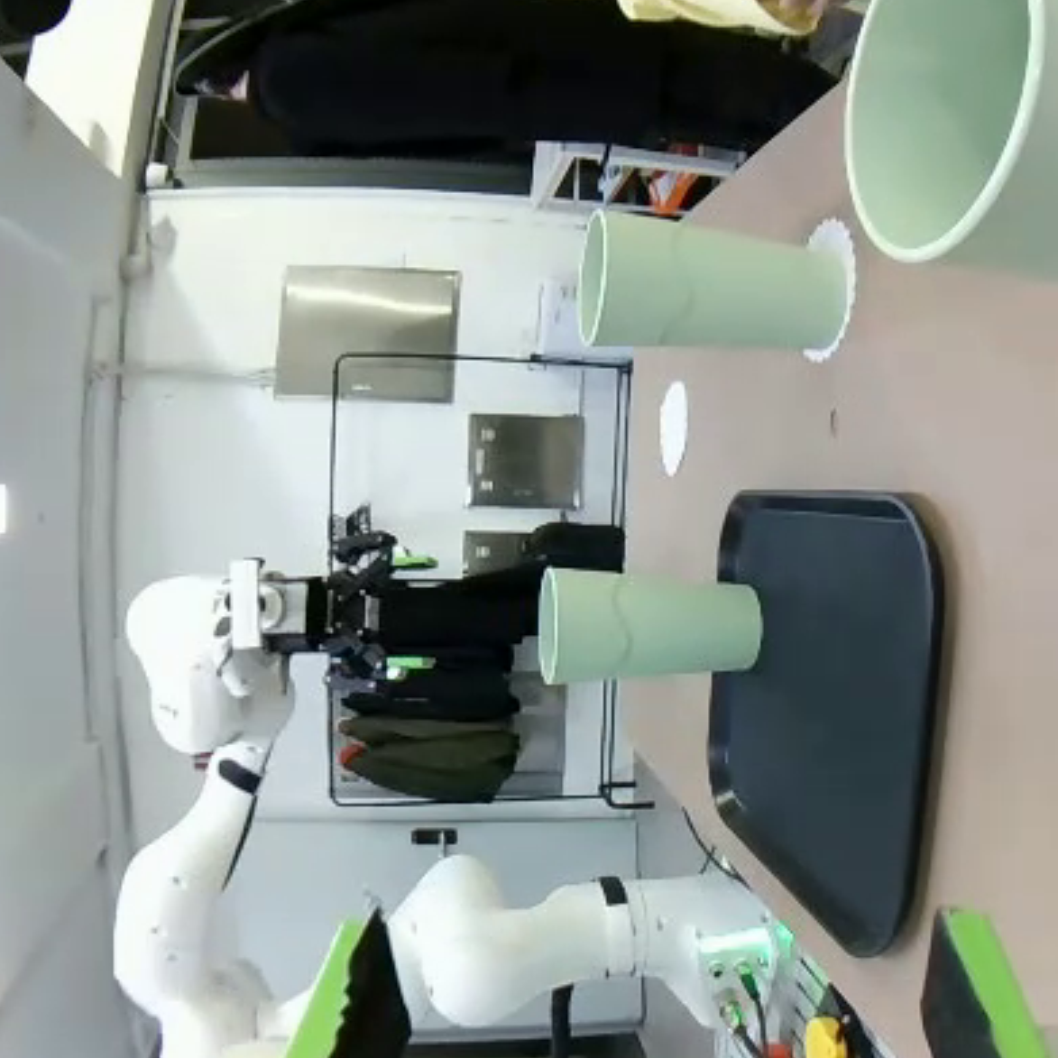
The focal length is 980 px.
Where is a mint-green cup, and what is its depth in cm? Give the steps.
Pixel: (607, 626)
Endpoints: (650, 577), (650, 675)
Size in the image = 675 - 577 = 98 px
Actual size ≈ 7.1 cm
Depth = focal length × actual size / size in the image = 980 × 7.1 / 98 = 71.0 cm
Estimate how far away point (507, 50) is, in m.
1.910
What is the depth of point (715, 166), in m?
2.928
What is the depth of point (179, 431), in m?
3.895
